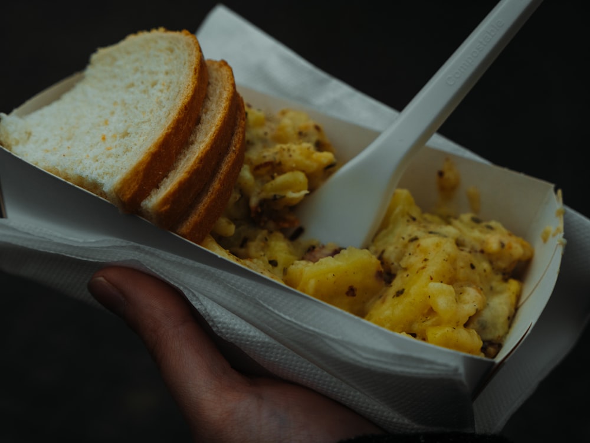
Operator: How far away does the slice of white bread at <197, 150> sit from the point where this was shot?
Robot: 33.9 cm
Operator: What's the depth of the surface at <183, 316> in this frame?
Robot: 34.6 cm
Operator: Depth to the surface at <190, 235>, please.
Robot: 33.2 cm
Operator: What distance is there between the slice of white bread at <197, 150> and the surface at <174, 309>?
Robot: 6.2 cm
